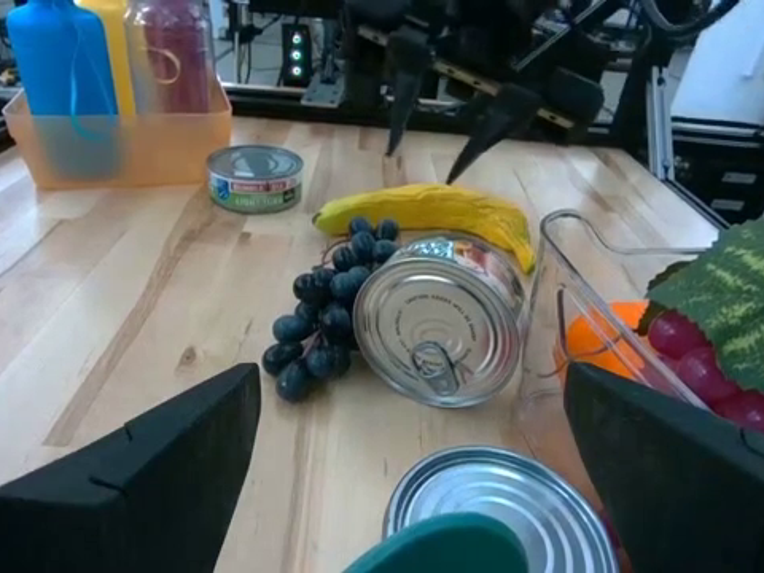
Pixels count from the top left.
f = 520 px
fingertip approach distance the tin can at column 443, row 323 (centimetres): 13.2
the small flat tin at column 253, row 175 along-axis offset from fingertips (centimetres): 35.7
remaining TCP advance to the banana at column 430, row 207 (centimetres): 33.9
lateral correction for the tin can at column 443, row 323 (centimetres): right: 2.5
